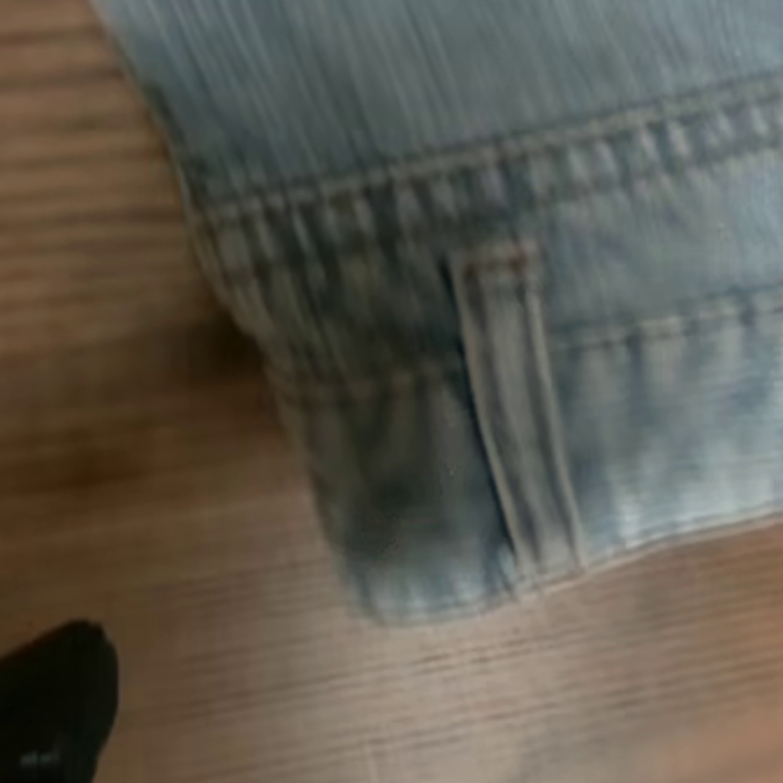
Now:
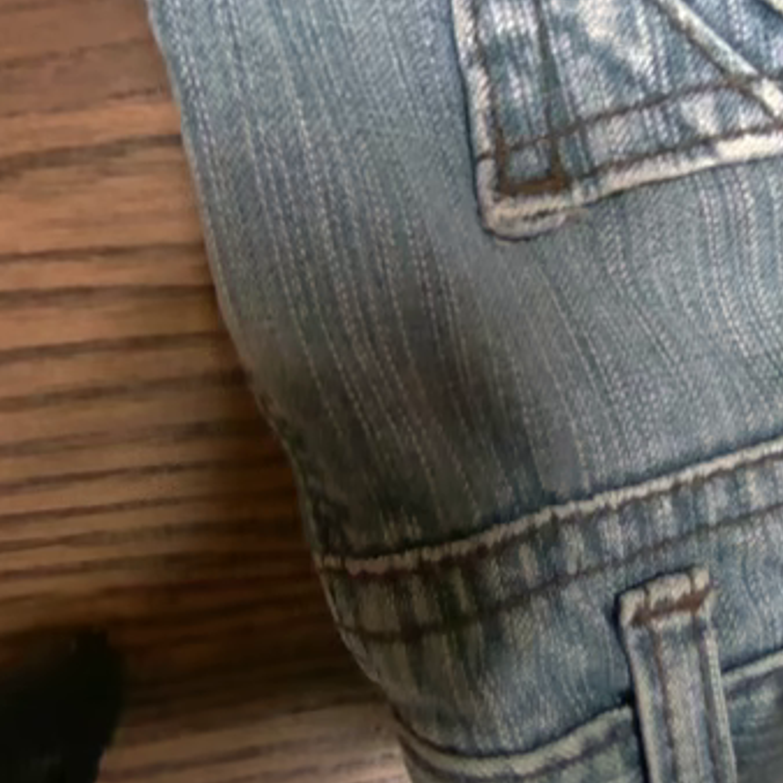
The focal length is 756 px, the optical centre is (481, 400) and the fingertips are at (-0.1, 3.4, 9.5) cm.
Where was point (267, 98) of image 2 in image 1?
out of view
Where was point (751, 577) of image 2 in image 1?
[579, 249]
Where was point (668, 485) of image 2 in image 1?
[494, 154]
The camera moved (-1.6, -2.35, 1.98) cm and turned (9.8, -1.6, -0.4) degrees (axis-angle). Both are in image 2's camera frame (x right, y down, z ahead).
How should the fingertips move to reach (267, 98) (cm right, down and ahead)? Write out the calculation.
In image 1: out of view, so can't triangulate
Depth ≈ 9.3 cm
Right of the camera = (x − centre x) × depth ÷ focal length = (267 − 481) × 9.3 ÷ 756 = -2.6 cm
Down from the camera = (y − centre y) × depth ÷ focal length = (98 − 400) × 9.3 ÷ 756 = -3.7 cm
Offset = (right, down, depth) − fingertips = (-2.6, -3.7, 9.3) − (-0.1, 3.4, 9.5) = (-2.5, -7.1, -0.2) cm
Between the fingers? no
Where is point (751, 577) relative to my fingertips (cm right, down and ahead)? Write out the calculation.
In image 1: (579, 249)
Lens distortion: small
With the camera's turn undone = (579, 249) rotated by (-9.8, 1.6, 0.4) degrees = (599, 381)
Parallax in y = 381 − 577 = -196 px
Pixels from centre = 381 − 400 = -19 px
Depth = (focal length × move down − pixels from centre × move ahead) ÷ parallax = (756 × (-2.35) − (-19) × 1.98) ÷ (-196) = (-1776.6 − (-37.62)) ÷ (-196) = -1738.98 ÷ (-196) = 8.9 cm
Right of the camera = (x − centre x) × depth ÷ focal length = (751 − 481) × 8.9 ÷ 756 = 3.2 cm
Down from the camera = (y − centre y) × depth ÷ focal length = (577 − 400) × 8.9 ÷ 756 = 2.1 cm
Offset = (right, down, depth) − fingertips = (3.2, 2.1, 8.9) − (-0.1, 3.4, 9.5) = (3.3, -1.3, -0.6) cm
Between the fingers? maybe
